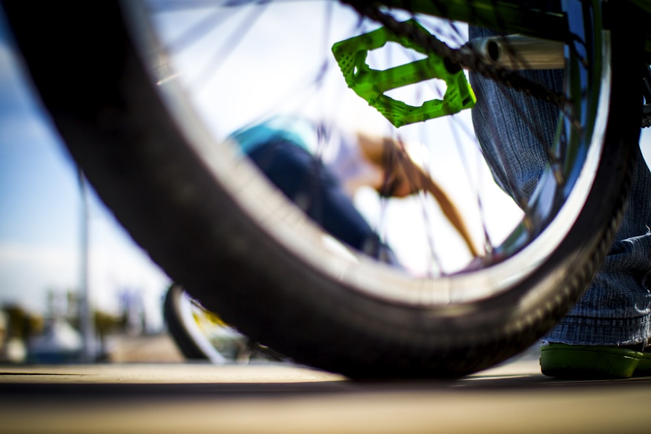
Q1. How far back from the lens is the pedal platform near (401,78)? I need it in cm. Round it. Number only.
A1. 67

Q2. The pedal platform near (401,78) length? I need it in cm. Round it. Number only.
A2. 12

